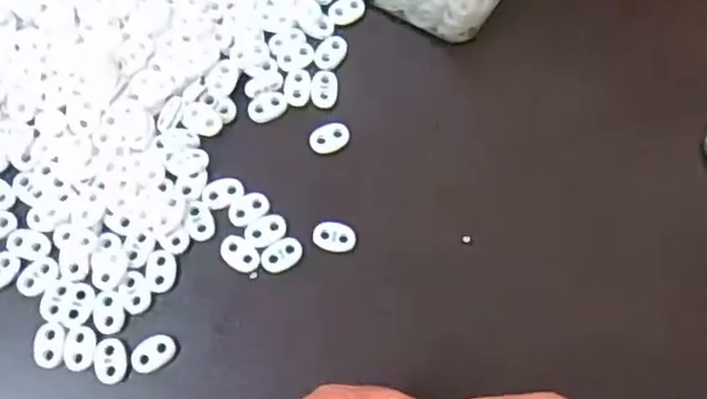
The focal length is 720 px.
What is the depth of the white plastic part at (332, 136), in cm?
40.6
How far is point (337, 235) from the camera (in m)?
0.387
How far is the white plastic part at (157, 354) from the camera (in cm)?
36.6
